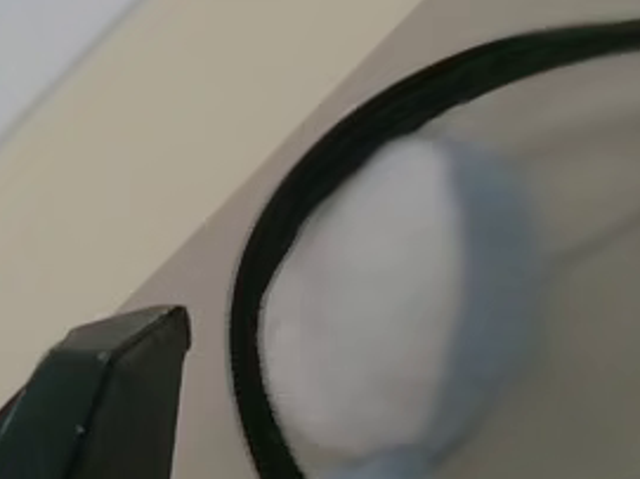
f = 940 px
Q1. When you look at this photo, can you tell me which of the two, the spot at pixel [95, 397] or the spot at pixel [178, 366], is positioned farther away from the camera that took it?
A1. spot at pixel [178, 366]

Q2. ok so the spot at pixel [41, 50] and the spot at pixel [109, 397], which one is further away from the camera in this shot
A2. spot at pixel [41, 50]

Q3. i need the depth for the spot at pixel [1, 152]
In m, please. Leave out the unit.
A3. 0.489

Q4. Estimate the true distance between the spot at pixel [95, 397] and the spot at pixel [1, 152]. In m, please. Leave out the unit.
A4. 0.443

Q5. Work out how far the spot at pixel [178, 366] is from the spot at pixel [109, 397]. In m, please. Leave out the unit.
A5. 0.025

